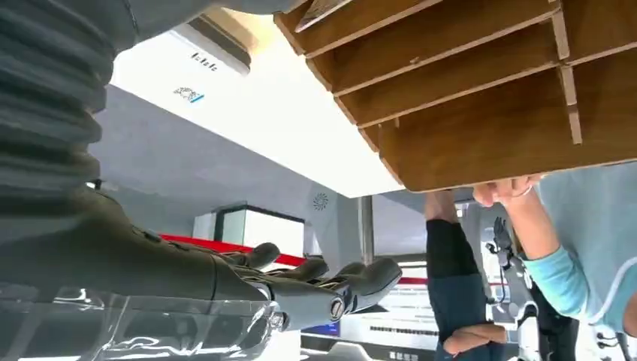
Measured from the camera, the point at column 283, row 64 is 11.9 inches away.
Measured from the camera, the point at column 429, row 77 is 6.6 inches away.
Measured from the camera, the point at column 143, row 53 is 9.9 inches away.
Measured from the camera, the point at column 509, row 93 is 7.7 inches away.
